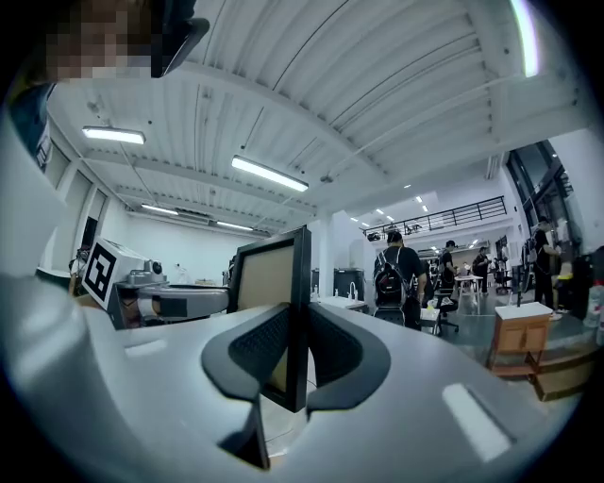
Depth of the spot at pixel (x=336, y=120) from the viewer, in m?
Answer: 1.33 m
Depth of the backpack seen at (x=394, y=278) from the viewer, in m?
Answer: 1.17 m
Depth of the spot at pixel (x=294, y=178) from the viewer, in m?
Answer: 2.05 m
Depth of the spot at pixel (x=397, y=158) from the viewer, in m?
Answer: 1.73 m
